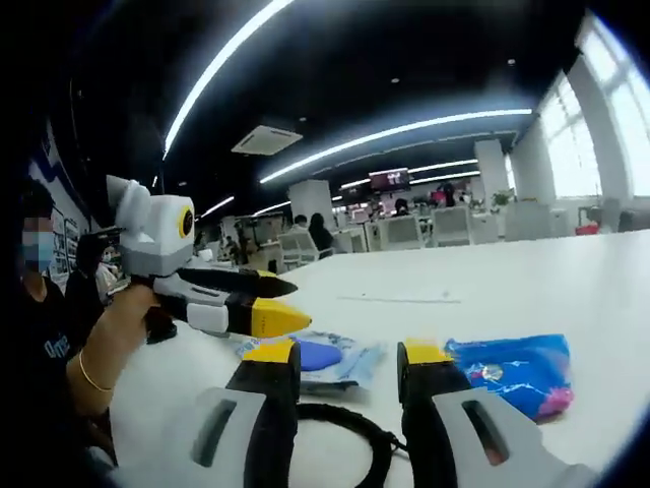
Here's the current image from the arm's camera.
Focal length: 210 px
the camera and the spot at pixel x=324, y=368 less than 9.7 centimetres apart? no
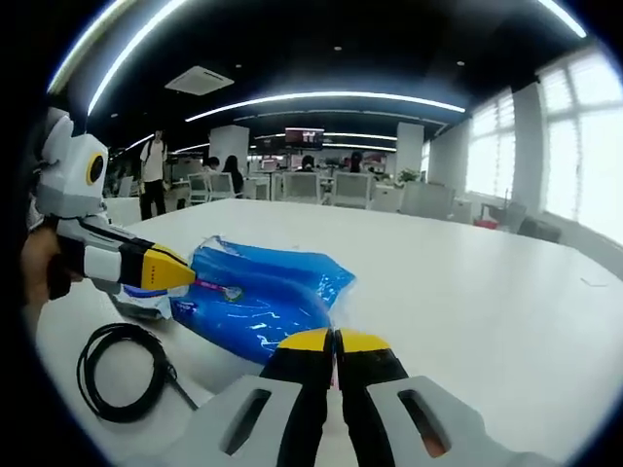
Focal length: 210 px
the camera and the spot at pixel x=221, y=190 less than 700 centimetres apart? yes
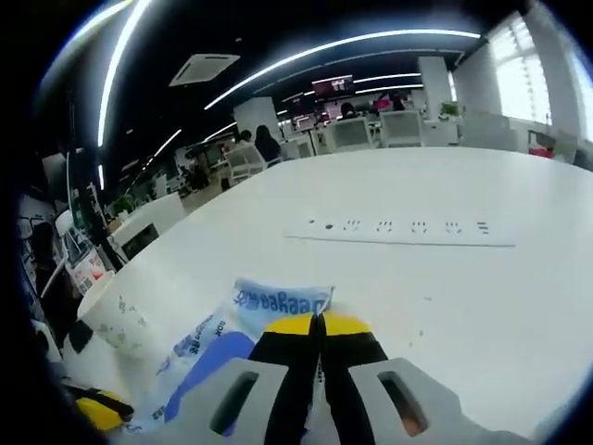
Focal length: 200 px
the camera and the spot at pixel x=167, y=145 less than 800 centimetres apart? yes
